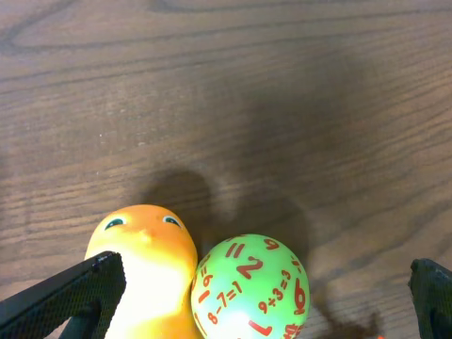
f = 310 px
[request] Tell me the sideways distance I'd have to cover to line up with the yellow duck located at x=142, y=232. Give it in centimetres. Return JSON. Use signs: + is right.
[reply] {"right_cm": -6.3}
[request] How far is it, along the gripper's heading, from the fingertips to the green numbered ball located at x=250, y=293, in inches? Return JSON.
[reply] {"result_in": 1.4}
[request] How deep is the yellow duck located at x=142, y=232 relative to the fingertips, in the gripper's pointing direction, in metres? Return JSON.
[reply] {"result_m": 0.056}
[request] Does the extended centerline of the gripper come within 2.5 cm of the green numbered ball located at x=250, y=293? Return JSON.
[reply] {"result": false}
